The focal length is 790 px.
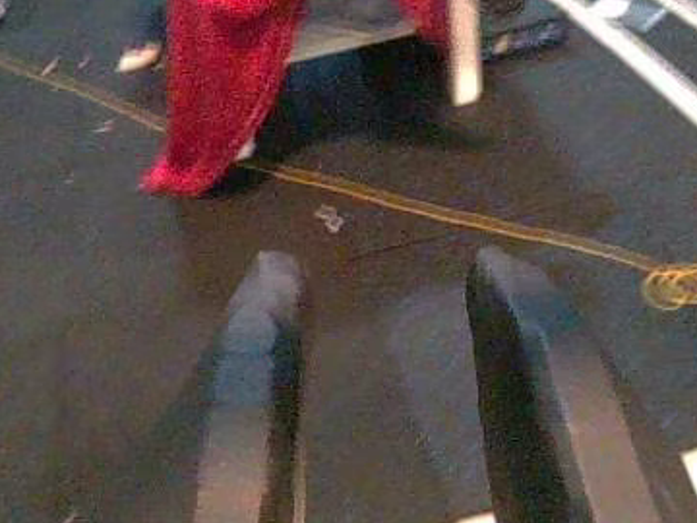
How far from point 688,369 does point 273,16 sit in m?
0.676

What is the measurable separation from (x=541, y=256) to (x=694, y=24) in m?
0.699

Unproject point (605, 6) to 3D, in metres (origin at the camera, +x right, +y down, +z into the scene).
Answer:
(0.520, -0.516, 1.563)

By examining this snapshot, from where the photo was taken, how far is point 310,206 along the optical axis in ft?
4.040

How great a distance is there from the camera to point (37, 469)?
37.42 inches

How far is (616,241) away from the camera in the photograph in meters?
1.107

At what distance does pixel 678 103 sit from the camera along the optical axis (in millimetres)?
1306

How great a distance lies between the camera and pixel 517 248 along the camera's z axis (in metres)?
1.117

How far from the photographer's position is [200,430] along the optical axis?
6.7 cm

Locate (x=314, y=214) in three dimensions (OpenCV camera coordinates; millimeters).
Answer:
(-53, -75, 1219)

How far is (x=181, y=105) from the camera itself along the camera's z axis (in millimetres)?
1171

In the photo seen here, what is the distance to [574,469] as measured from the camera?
66 millimetres

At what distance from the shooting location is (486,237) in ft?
3.745

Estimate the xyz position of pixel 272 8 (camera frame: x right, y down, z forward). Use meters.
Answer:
(-0.101, -0.333, 1.009)
